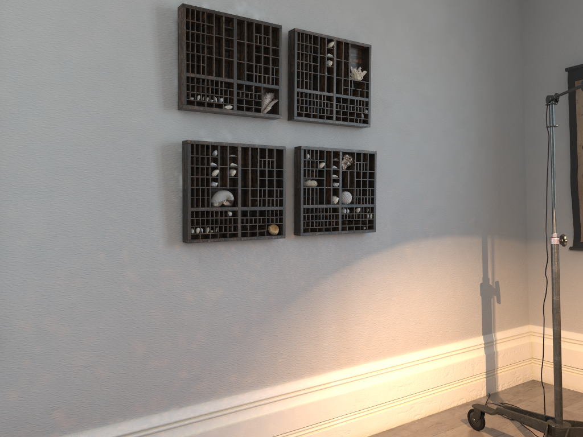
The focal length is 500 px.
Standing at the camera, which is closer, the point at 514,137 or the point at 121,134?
the point at 121,134

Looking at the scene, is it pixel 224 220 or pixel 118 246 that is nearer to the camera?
pixel 118 246

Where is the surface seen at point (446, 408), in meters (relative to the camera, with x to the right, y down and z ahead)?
(0.89, 1.11, 2.89)

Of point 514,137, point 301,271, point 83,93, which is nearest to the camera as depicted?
point 83,93

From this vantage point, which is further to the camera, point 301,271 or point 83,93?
point 301,271

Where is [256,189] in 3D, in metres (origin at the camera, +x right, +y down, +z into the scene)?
(-0.15, -0.11, 2.20)

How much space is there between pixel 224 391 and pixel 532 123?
2641mm

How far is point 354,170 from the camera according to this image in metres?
2.49

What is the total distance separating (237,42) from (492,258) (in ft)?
6.90

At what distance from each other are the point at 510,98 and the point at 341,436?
7.80 feet

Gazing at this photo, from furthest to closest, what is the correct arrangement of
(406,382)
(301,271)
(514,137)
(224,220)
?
(514,137)
(406,382)
(301,271)
(224,220)

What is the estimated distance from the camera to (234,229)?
2171 mm

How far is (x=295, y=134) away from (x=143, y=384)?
1.27 m

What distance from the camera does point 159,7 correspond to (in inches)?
80.0

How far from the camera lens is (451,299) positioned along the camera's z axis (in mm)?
2985

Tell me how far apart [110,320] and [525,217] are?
2750 millimetres

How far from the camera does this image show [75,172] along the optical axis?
1.85 m

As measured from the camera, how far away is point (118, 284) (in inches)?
75.9

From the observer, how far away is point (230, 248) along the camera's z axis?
219 cm

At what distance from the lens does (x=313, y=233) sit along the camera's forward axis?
237 cm

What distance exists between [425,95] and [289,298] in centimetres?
142

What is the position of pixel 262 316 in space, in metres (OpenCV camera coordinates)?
(-0.13, 0.46, 2.28)

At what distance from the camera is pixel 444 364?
2900 mm
